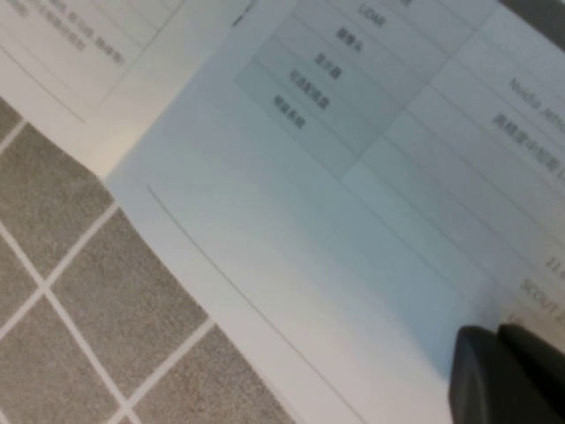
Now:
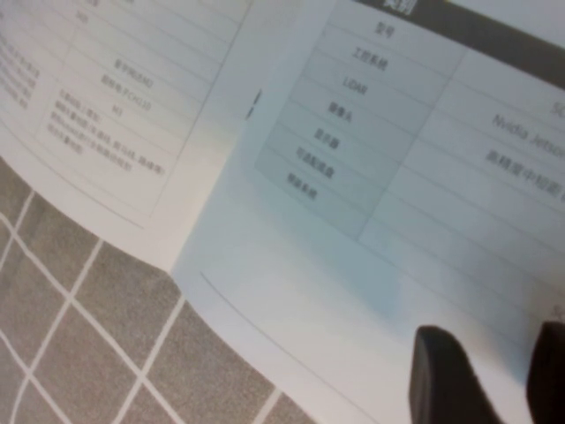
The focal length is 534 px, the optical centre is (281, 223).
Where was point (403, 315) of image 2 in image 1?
[371, 264]
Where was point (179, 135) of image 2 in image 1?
[151, 23]
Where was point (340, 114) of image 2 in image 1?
[349, 42]
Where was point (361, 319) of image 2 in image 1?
[324, 261]
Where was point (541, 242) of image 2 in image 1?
[528, 213]
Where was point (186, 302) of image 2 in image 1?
[117, 213]
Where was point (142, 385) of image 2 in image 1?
[43, 296]
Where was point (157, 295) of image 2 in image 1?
[82, 200]
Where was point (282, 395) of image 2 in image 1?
[215, 327]
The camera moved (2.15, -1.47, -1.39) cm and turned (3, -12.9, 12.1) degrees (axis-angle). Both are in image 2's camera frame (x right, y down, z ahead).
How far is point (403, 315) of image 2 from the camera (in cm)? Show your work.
Same point in image 1: (371, 264)
Lens distortion: small
Without the rotation = (371, 264) rotated by (-3, 12.9, -12.1) degrees = (512, 261)
Parallax in x = 512 - 403 = 109 px
Pixels from centre = 512 - 281 = 231 px
Depth = (focal length × move right - pixels from centre × move ahead) / parallax = (534 × 2.15 - 231 × (-1.39)) / 109 = (1148.1 - (-321.09)) / 109 = 1469.19 / 109 = 13.5 cm
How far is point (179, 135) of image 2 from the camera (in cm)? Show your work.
Same point in image 1: (151, 23)
Lens distortion: small
Without the rotation = (151, 23) rotated by (-3, 12.9, -12.1) degrees = (240, 78)
Parallax in x = 240 - 179 = 61 px
Pixels from centre = 240 - 281 = -41 px
Depth = (focal length × move right - pixels from centre × move ahead) / parallax = (534 × 2.15 - (-41) × (-1.39)) / 61 = (1148.1 - 56.99) / 61 = 1091.11 / 61 = 17.9 cm
